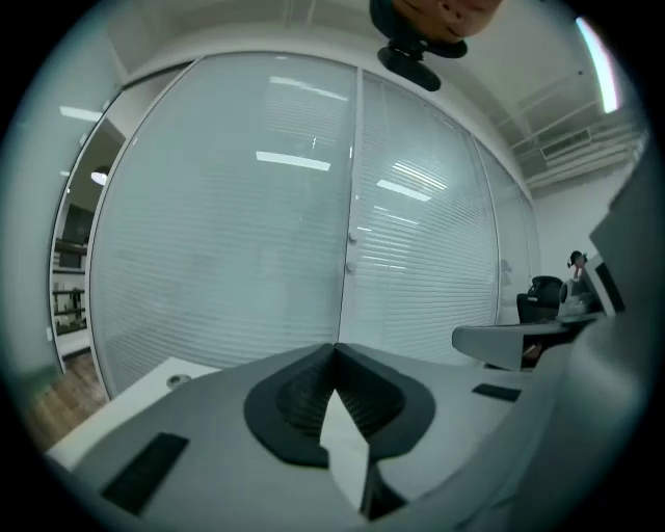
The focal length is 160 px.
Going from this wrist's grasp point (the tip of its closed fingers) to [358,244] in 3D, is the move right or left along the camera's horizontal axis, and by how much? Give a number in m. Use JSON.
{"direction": "right", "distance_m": 0.081}

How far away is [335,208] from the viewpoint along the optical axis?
0.497 metres

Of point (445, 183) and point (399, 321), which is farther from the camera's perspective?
point (445, 183)

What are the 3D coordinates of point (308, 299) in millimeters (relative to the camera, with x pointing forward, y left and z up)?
(460, 71, -111)

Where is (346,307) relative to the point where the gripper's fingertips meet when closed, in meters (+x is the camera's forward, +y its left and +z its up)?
(0.351, -0.036, -0.080)

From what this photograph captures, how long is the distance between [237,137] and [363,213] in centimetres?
54.0

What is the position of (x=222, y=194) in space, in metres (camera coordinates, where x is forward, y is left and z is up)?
(0.413, 0.343, 0.215)

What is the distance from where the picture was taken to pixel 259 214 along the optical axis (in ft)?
1.442

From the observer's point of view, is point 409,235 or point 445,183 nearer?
point 409,235

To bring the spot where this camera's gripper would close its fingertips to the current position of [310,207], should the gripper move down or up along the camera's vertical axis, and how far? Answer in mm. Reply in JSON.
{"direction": "up", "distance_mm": 230}

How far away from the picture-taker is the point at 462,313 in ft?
2.041

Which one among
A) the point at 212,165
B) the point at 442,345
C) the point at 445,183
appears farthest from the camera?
the point at 445,183

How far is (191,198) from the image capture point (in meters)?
0.385

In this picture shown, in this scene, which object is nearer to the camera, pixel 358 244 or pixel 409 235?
pixel 358 244

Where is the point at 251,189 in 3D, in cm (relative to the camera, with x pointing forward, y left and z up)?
(43.6, 25.1, 23.1)

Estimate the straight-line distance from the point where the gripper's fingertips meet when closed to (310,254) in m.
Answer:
0.377

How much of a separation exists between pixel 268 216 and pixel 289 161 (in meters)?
0.211

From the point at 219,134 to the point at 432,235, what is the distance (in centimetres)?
93.9

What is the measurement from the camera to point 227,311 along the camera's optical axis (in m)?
0.401

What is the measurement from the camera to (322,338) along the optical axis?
0.461m

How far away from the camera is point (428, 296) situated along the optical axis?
0.568 m

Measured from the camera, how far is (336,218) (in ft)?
1.627

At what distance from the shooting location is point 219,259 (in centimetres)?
40.5

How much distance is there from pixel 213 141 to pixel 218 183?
0.648 feet

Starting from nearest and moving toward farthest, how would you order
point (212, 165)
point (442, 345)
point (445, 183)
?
point (212, 165) < point (442, 345) < point (445, 183)

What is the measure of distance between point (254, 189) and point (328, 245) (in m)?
0.298

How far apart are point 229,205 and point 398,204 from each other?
595 mm
